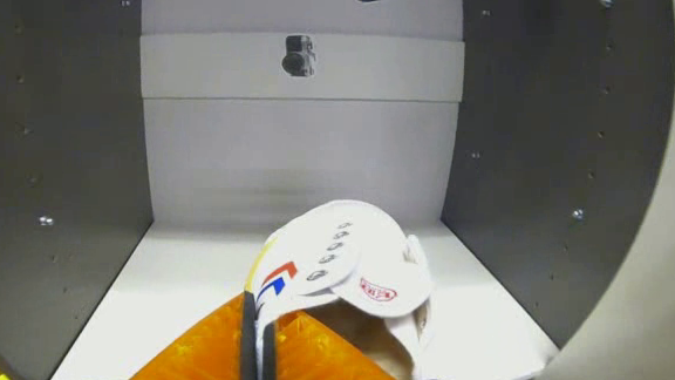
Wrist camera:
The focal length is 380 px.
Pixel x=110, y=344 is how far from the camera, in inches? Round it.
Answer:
Estimated at 9 inches.
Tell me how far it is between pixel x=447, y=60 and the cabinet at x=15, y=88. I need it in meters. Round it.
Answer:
Just about 0.41 meters.
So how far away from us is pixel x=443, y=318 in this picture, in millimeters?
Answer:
I'd say 309 millimeters.
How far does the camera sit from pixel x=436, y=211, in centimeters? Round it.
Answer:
49 centimeters or so.
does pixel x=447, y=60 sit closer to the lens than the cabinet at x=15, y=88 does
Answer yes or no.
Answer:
no
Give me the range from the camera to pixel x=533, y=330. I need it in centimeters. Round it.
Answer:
About 28 centimeters.
